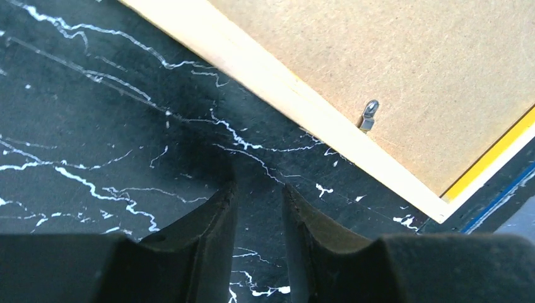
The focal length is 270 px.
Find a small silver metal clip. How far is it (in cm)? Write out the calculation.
Pixel: (372, 106)
Opposite edges: (363, 132), (374, 100)
Span in the image = √((374 − 363)² + (132 − 100)²) = 34 px
Actual span ≈ 1.8 cm
Distance from the camera = focal length × actual span / span in the image = 270 × 1.8 / 34 = 14.3 cm
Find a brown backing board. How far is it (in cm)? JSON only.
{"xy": [435, 57], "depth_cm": 13.9}
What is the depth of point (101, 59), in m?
0.100
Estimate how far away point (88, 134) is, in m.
0.111
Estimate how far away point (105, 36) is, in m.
0.097
